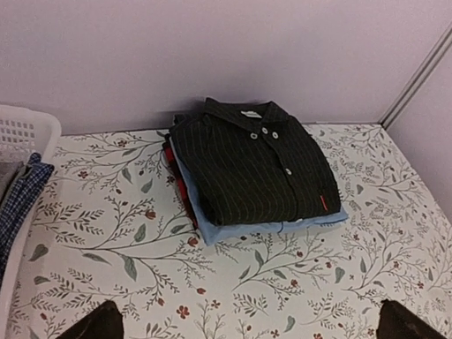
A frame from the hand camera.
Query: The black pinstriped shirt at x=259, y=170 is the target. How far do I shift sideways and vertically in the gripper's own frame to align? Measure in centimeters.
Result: Right by 1.2 cm, down by 10.0 cm
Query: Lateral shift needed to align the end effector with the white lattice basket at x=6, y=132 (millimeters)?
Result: Left by 350 mm
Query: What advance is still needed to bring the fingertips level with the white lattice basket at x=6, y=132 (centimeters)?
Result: 25.9 cm
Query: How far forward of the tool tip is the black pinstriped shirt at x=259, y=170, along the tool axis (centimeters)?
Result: 32.6 cm
